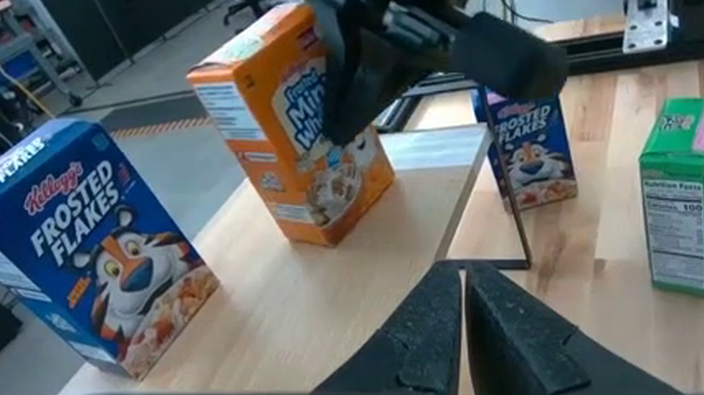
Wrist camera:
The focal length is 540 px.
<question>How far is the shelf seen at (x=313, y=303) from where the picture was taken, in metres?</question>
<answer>Somewhere near 0.296 m.</answer>
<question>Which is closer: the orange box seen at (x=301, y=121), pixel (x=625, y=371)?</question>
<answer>Going with pixel (x=625, y=371).</answer>
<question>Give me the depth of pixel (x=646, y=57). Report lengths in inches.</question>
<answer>About 24.0 in.</answer>
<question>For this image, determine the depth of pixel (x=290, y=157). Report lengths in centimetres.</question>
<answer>29.3 cm from the camera.</answer>
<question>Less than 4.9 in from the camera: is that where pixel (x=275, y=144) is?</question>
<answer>nope</answer>
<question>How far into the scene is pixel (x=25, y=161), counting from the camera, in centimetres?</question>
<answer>Depth: 26.1 cm.</answer>
